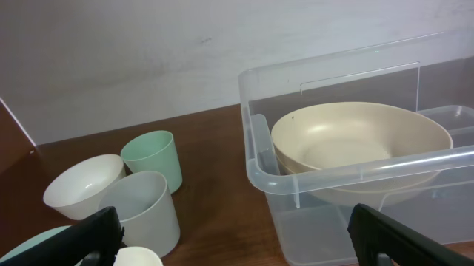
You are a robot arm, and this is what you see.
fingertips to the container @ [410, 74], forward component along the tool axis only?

Approximately 322 mm.

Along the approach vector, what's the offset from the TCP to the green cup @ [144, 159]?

Approximately 196 mm.

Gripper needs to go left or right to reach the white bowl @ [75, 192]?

Left.

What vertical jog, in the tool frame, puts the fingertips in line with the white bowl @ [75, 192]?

Down by 191 mm.

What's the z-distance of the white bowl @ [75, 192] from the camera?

Approximately 397 mm.

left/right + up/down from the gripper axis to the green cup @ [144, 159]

Left by 123 mm, down by 98 mm.

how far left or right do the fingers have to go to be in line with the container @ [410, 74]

Right by 282 mm.

